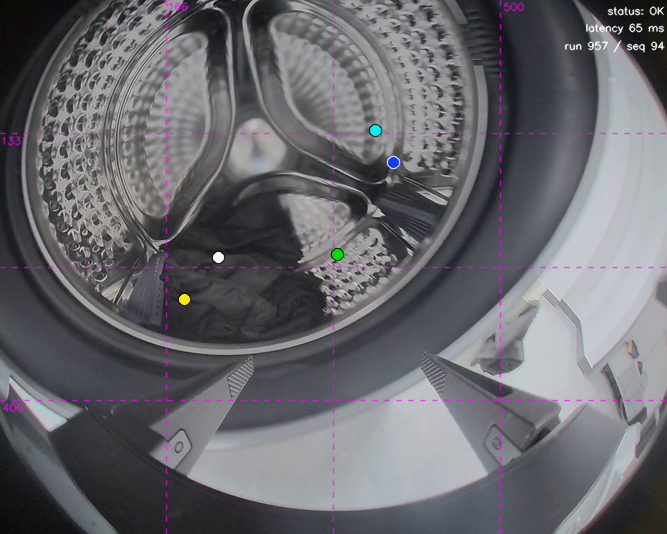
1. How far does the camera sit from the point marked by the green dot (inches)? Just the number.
14.5
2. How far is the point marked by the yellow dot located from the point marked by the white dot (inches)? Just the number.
2.9
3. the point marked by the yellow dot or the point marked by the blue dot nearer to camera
point marked by the yellow dot
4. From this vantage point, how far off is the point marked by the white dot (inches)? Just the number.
9.1
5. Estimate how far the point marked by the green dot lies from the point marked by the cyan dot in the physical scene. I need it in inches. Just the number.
9.6
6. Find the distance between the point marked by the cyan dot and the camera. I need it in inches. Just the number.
10.4
